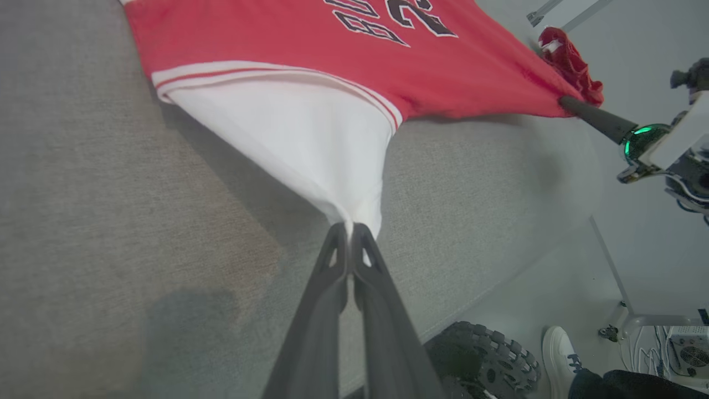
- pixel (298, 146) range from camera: 13.3 cm.
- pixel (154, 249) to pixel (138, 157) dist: 4.7 cm.
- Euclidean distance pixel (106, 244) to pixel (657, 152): 44.1 cm.
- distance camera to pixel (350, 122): 14.5 cm.
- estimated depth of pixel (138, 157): 13.4 cm.
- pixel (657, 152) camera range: 25.4 cm.
